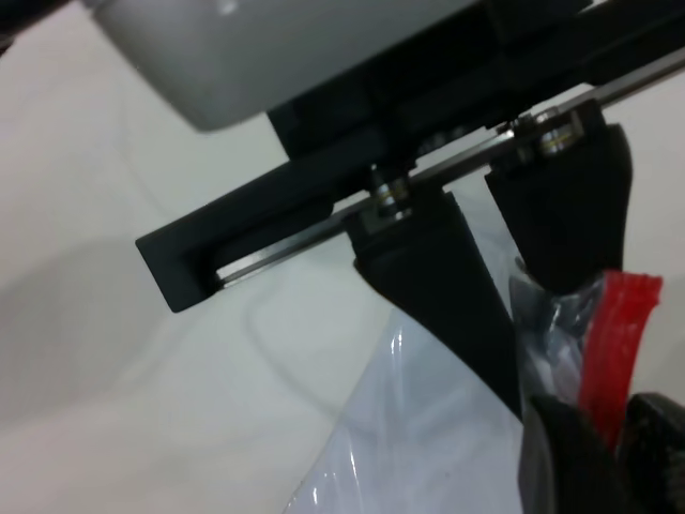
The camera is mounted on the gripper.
The camera is separated from pixel <115, 255> by 0.440m.
Between pixel <104, 55> and pixel <501, 258>, the one closer to the camera is pixel <501, 258>.
The estimated depth of pixel <330, 450> from the camera is 0.329m.
Along the camera's viewing axis, pixel <437, 468> is 0.308m out.
The distance from the camera to pixel <538, 489> is 0.109m.
Pixel <262, 278> lies at roughly 0.390m from the camera.
The real-world distance between pixel <437, 468> and pixel <262, 278> is approximately 0.150m.
